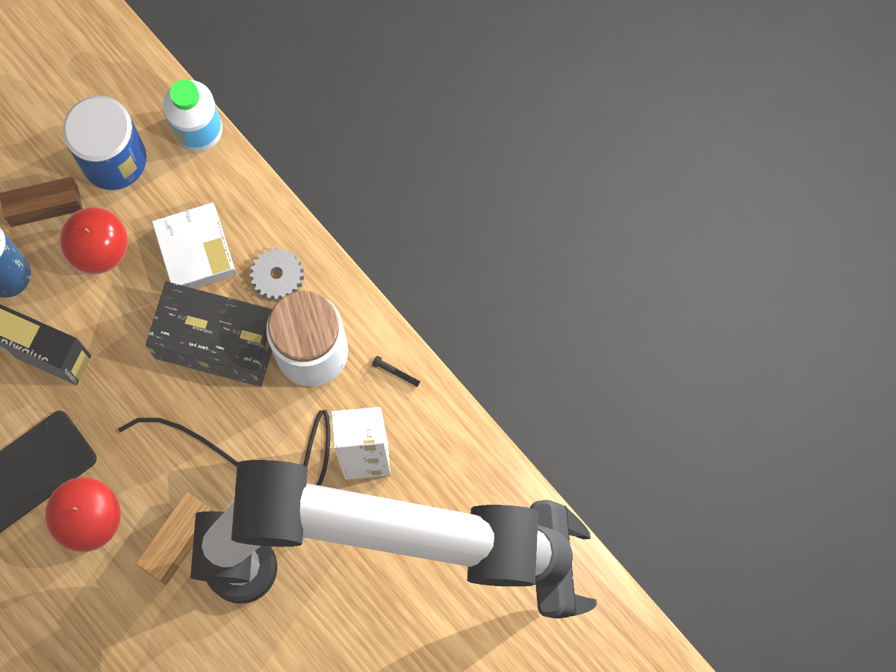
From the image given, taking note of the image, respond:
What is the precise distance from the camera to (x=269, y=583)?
205.6cm

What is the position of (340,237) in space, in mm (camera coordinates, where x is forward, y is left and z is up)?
(2933, 162, 148)

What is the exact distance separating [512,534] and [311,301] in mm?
463

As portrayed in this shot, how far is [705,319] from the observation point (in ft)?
9.518

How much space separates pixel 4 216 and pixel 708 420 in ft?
3.803

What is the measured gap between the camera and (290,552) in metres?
2.090

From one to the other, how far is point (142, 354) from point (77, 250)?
0.134 meters

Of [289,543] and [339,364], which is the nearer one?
[289,543]

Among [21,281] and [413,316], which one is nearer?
[21,281]

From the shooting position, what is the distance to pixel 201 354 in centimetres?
207.2

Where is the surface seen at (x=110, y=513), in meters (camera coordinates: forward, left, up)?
(2.043, 0.353, -0.185)

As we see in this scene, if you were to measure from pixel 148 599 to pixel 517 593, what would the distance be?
0.392m

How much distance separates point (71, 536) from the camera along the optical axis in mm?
2032

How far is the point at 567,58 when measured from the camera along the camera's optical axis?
2997 mm

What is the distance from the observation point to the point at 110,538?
205.8 centimetres

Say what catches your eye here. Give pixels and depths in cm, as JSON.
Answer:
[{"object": "box", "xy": [194, 247], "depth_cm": 214.0}]

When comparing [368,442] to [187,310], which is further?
[187,310]

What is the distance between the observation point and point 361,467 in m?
2.038
